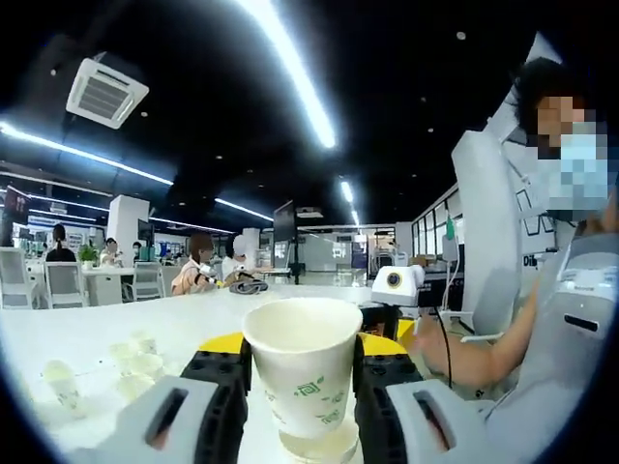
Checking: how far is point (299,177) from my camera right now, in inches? 155.3 in
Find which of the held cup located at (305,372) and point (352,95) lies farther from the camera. point (352,95)
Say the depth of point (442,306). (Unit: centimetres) 223.5 cm
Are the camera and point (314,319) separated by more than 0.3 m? nope
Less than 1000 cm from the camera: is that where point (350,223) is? yep
